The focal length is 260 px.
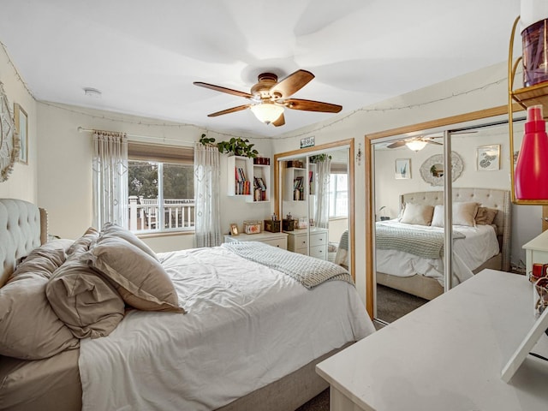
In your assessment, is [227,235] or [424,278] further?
[227,235]

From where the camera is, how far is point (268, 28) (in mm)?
1595

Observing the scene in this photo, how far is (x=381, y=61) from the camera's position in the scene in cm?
200

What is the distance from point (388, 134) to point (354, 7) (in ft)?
5.23

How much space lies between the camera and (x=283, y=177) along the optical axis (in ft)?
14.6

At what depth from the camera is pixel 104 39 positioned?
5.62 feet

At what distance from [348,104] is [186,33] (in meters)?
1.90

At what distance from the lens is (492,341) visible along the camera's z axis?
32.3 inches

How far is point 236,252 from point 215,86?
1.54m

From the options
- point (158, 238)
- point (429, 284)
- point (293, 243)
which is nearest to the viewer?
point (429, 284)

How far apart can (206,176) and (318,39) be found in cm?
254

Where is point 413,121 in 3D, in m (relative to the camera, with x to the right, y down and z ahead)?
(1.37, -0.83, 2.58)

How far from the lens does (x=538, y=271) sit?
1.11 m

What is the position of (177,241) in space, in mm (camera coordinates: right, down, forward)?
(-1360, 502, 3693)

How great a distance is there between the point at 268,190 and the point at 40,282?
3.51 meters

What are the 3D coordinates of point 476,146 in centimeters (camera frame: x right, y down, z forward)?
(174, -50, 225)

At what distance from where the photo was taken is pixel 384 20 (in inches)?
59.9

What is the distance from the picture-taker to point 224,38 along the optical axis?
1696 millimetres

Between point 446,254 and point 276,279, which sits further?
point 446,254

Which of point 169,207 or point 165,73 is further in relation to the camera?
point 169,207

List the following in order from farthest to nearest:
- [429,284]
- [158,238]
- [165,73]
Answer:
1. [158,238]
2. [429,284]
3. [165,73]

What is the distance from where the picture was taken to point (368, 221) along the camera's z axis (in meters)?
2.96

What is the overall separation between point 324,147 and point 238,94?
1798 millimetres
